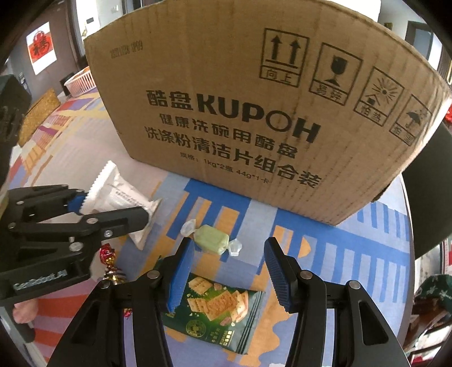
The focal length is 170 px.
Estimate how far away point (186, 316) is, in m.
0.095
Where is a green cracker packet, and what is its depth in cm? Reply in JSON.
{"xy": [214, 312], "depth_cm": 9.7}
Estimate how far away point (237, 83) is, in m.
0.067
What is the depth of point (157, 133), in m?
0.120
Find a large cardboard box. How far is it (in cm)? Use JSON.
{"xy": [299, 106], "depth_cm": 6.5}
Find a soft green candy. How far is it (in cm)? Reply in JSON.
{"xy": [209, 238], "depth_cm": 12.6}
